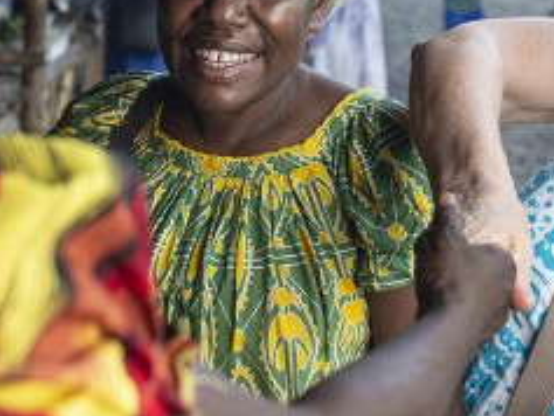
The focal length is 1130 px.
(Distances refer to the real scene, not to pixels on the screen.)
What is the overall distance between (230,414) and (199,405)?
3 centimetres

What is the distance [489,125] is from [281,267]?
43 cm

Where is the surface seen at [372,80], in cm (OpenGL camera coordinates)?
(52, 69, -609)

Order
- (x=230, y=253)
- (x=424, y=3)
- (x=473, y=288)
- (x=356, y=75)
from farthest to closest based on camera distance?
(x=424, y=3) → (x=356, y=75) → (x=230, y=253) → (x=473, y=288)

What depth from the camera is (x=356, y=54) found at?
5893mm

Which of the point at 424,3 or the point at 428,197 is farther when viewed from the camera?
the point at 424,3

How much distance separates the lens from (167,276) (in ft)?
6.38

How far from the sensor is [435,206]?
1737 millimetres

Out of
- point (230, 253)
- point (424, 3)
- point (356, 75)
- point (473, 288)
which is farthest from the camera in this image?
point (424, 3)

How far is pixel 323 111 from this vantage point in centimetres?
208

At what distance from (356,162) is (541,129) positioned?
8.75 m

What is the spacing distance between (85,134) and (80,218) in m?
1.27

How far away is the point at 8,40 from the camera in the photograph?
6645mm

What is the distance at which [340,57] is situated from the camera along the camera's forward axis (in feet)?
19.0

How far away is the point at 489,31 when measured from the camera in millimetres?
2127

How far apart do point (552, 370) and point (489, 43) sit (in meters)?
0.62

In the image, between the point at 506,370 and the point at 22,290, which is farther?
the point at 506,370

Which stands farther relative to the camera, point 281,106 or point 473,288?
point 281,106

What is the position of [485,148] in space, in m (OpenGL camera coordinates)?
(0.35, 0.10, -1.88)

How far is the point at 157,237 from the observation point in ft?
6.45

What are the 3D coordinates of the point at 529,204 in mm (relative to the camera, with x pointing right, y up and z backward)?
(455, 7, -2039)

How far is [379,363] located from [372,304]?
0.78 metres

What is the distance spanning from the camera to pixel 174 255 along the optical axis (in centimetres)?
195
